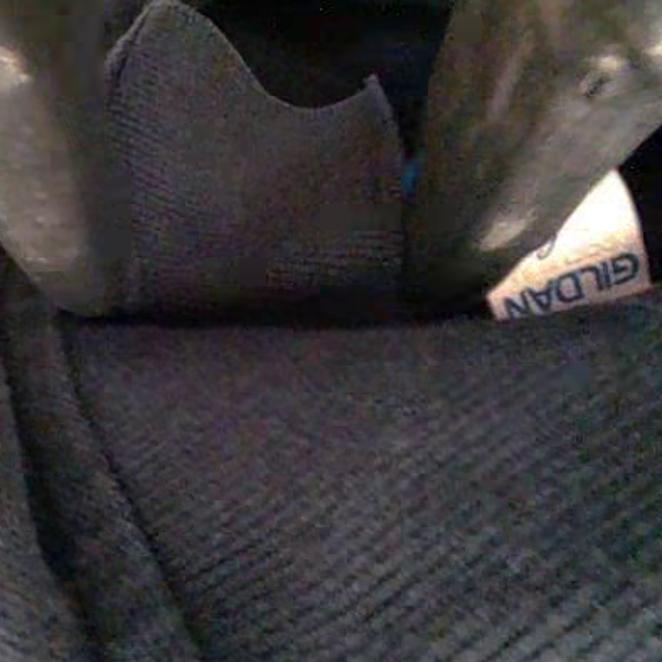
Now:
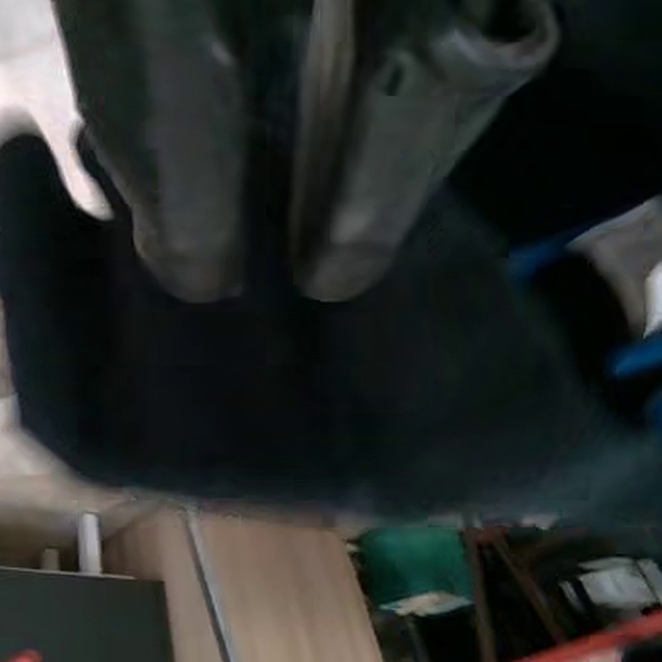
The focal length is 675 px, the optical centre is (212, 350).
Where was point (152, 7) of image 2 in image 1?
moved
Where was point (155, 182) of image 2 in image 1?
moved
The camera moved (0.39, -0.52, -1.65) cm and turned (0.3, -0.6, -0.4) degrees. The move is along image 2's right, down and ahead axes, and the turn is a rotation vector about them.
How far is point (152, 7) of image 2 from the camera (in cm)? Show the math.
In image 1: it moved, so can't triangulate
Depth by eye: about 6.6 cm
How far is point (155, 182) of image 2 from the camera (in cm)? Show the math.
In image 1: it moved, so can't triangulate
Depth by eye: about 6.8 cm
